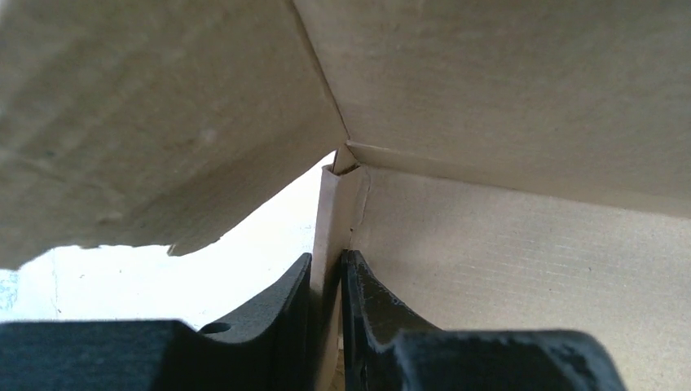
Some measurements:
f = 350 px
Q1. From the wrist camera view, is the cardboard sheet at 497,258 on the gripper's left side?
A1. Nope

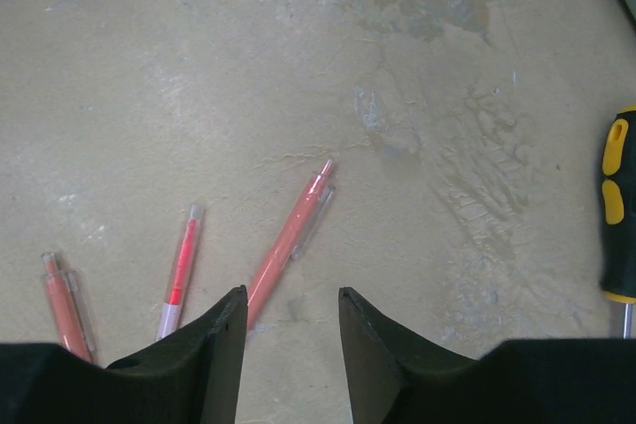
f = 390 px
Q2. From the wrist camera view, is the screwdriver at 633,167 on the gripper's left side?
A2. Nope

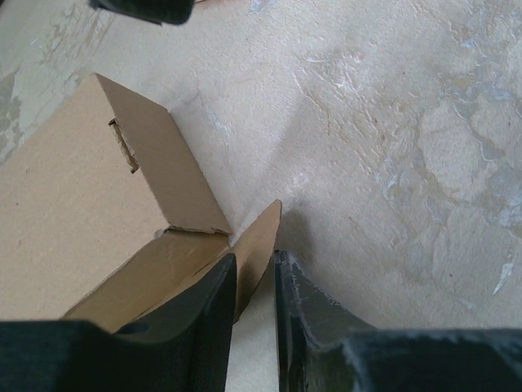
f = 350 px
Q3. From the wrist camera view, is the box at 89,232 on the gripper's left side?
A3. Yep

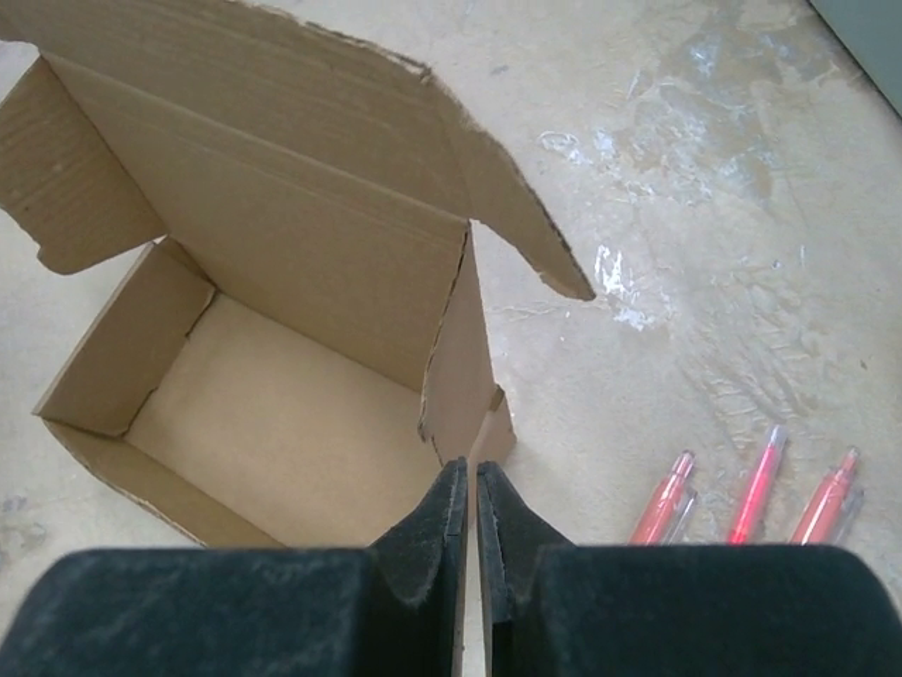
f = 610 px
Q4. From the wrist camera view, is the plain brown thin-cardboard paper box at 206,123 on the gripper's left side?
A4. Yep

